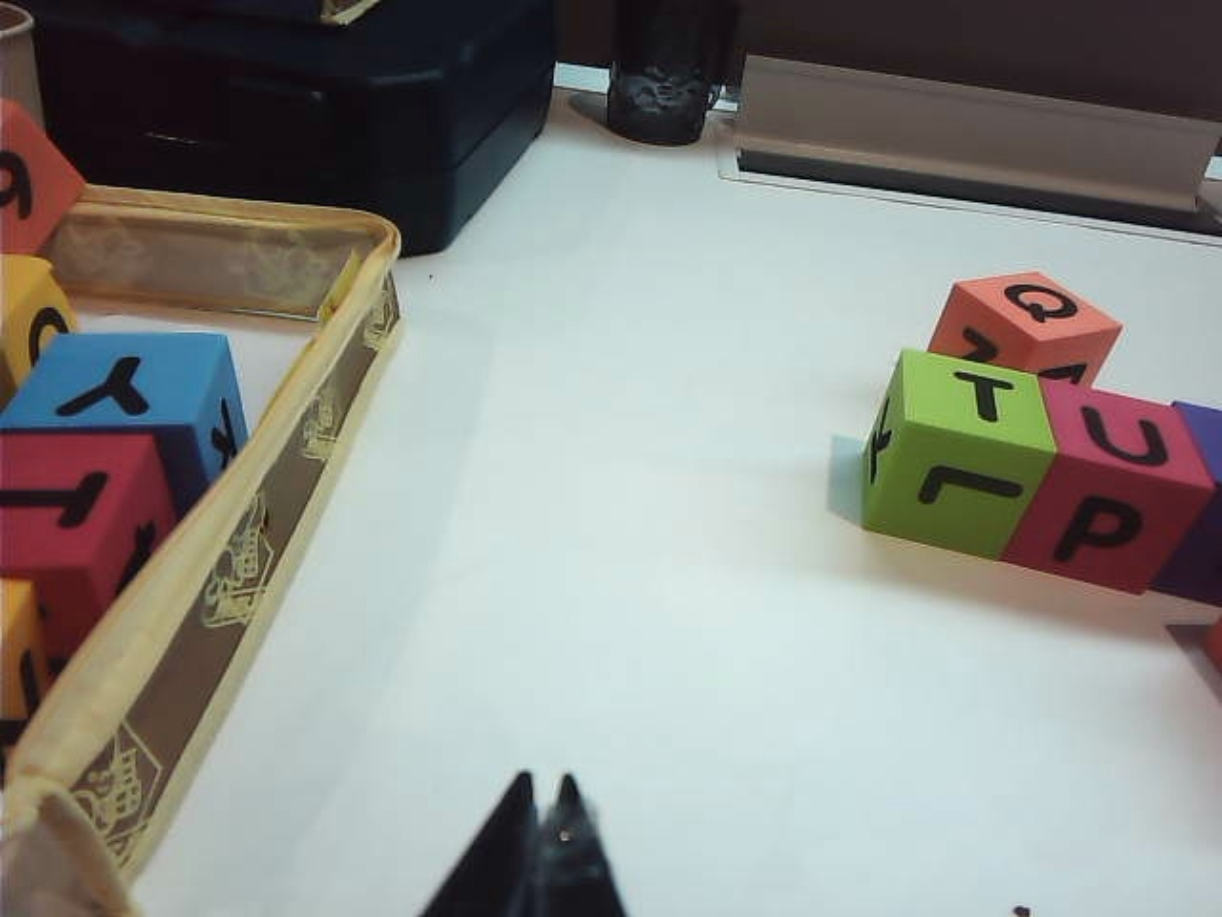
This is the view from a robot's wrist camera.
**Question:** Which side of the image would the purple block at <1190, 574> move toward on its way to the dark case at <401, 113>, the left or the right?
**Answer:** left

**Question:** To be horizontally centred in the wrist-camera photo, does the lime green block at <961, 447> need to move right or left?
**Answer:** left

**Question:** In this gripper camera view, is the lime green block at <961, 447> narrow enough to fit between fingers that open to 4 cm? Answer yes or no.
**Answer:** no

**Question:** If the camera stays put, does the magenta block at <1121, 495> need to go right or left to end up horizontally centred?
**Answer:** left

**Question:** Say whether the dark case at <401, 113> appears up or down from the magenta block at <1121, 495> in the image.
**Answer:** up

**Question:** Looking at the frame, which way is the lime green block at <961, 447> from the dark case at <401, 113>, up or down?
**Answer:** down

